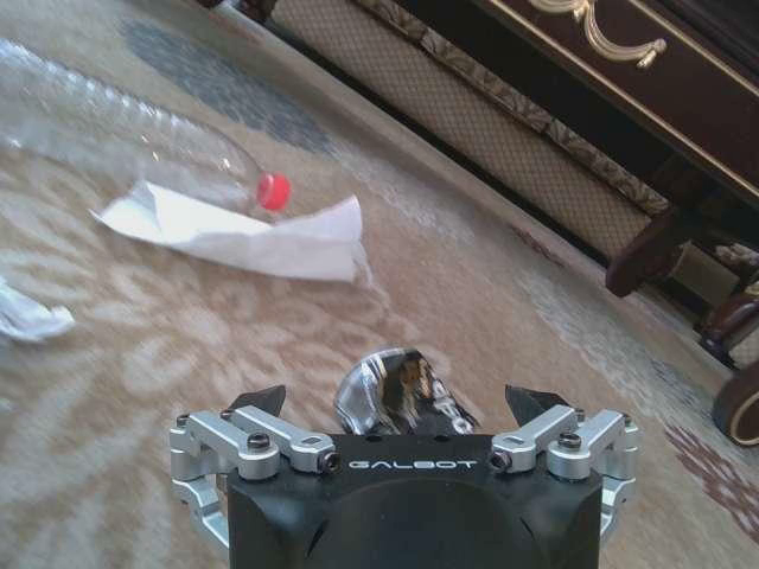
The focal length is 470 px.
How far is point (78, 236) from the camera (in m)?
0.275
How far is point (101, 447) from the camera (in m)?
0.185
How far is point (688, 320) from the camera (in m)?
2.112
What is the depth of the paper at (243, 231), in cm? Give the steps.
Actual span ≈ 17.8 cm
Edge pixels: (100, 221), (358, 240)
Span in pixels = sqrt((358 - 100)^2 + (240 - 221)^2) = 259 px
Depth = focal length * actual span / span in pixels = 470 * 17.8 / 259 = 32.3 cm
